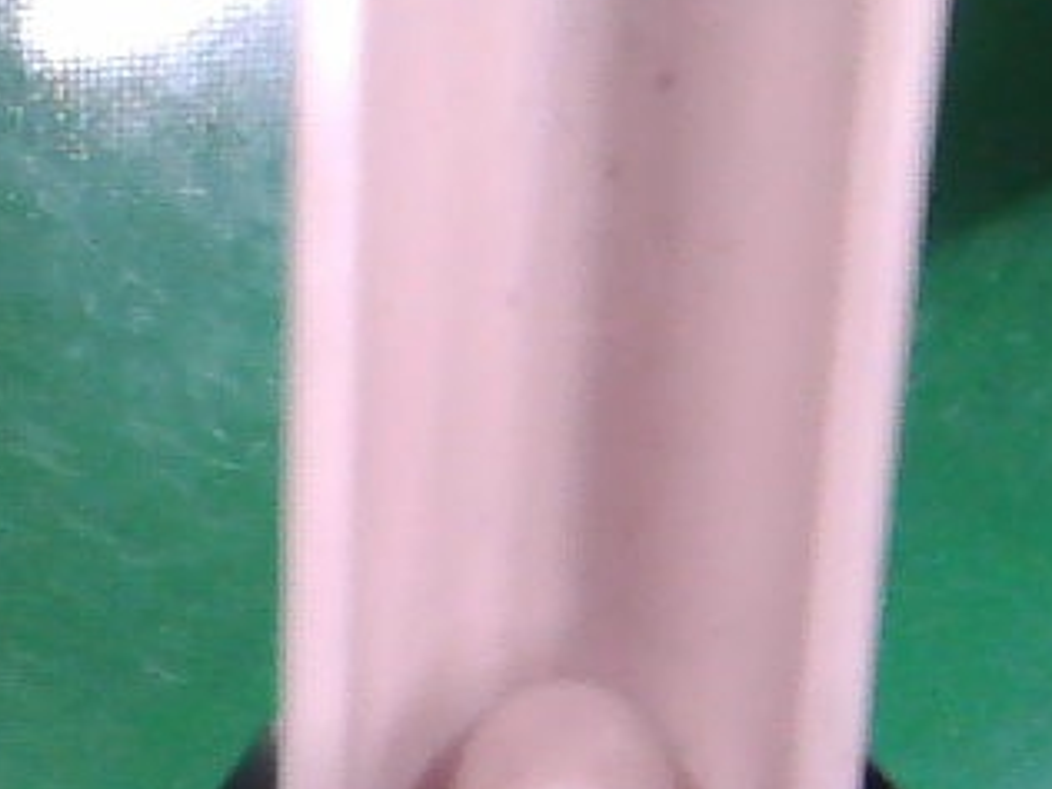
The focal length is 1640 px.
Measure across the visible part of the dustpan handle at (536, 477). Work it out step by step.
Real span ≈ 3.6 cm
Edges: (289, 474), (892, 483)
Apparent span = sqrt((892 - 289)^2 + (483 - 474)^2) = 603 px
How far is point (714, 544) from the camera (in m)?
0.11
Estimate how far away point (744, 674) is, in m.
0.10
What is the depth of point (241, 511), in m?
0.19
